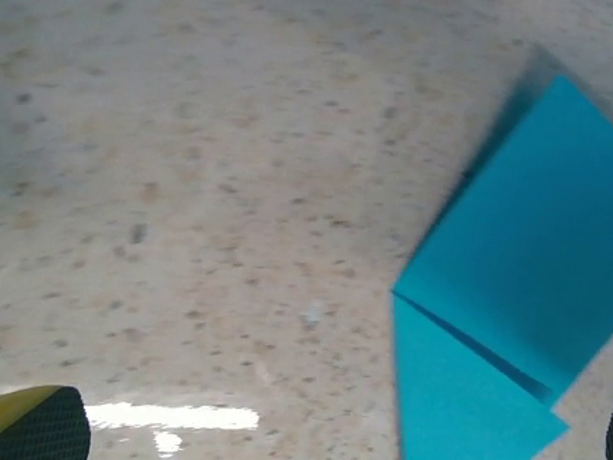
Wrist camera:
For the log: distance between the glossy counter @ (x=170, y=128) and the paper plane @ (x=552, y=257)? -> 15.1 centimeters
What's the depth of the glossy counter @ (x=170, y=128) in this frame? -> 14.3 centimeters
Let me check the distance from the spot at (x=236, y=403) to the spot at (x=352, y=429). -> 5.3 centimeters
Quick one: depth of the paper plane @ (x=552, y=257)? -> 21.0 centimeters
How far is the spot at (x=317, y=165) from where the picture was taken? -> 16.8 centimeters
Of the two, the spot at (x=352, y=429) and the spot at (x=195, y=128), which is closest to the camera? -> the spot at (x=195, y=128)
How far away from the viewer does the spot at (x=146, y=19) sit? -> 13.3 centimeters
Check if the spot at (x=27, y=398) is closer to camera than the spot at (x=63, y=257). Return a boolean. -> true
